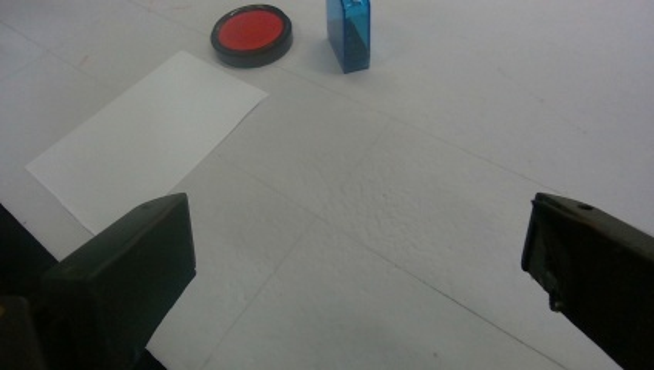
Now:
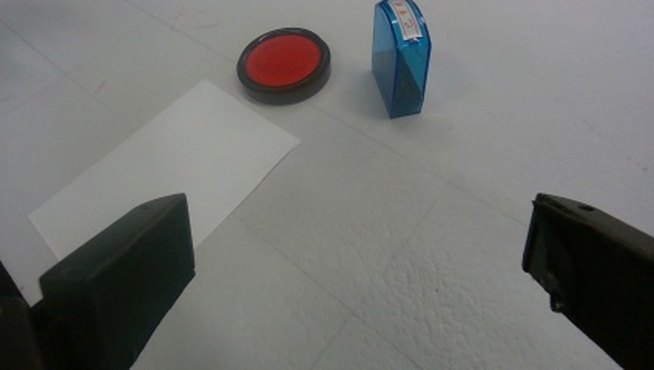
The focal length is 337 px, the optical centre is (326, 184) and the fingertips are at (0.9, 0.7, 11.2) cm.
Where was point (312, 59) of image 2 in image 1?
[276, 28]
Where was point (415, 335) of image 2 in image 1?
[367, 227]
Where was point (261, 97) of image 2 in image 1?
[232, 61]
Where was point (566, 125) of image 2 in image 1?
[484, 73]
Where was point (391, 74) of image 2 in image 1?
[340, 34]
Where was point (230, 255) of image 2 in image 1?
[211, 183]
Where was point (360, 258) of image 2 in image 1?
[321, 177]
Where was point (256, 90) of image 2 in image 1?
[228, 54]
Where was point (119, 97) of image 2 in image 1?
[102, 68]
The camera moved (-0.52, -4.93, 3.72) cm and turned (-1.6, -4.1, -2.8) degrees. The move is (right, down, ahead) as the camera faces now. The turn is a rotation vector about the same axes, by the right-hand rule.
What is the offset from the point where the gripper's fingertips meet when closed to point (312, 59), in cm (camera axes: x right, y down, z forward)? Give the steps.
In image 1: (276, 28)
Lens distortion: small
Without the rotation = (276, 28) rotated by (1.6, 4.1, 2.8) degrees = (308, 16)
Shift in y = 16 - 59 = -43 px
Pixels from centre = 16 - 184 = -168 px
Depth = (focal length * move down - pixels from centre * move ahead) / shift = (337 * (-4.93) - (-168) * 3.72) / (-43) = (-1661.41 - (-624.96)) / (-43) = -1036.45 / (-43) = 24.1 cm
Right of the camera = (x - centre x) * depth / focal length = (312 - 326) * 24.1 / 337 = -1.0 cm
Down from the camera = (y - centre y) * depth / focal length = (59 - 184) * 24.1 / 337 = -8.9 cm
Offset = (right, down, depth) - fingertips = (-1.0, -8.9, 24.1) - (0.9, 0.7, 11.2) = (-1.9, -9.6, 12.9) cm
Between the fingers? no
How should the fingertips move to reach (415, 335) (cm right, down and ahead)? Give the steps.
In image 1: (367, 227)
Lens distortion: small
Without the rotation = (367, 227) rotated by (1.6, 4.1, 2.8) degrees = (390, 220)
Shift in y = 220 - 335 = -115 px
Pixels from centre = 220 - 184 = 36 px
Depth = (focal length * move down - pixels from centre * move ahead) / shift = (337 * (-4.93) - 36 * 3.72) / (-115) = (-1661.41 - 133.92) / (-115) = -1795.33 / (-115) = 15.6 cm
Right of the camera = (x - centre x) * depth / focal length = (415 - 326) * 15.6 / 337 = 4.1 cm
Down from the camera = (y - centre y) * depth / focal length = (335 - 184) * 15.6 / 337 = 7.0 cm
Offset = (right, down, depth) - fingertips = (4.1, 7.0, 15.6) - (0.9, 0.7, 11.2) = (3.2, 6.3, 4.4) cm
Between the fingers? no
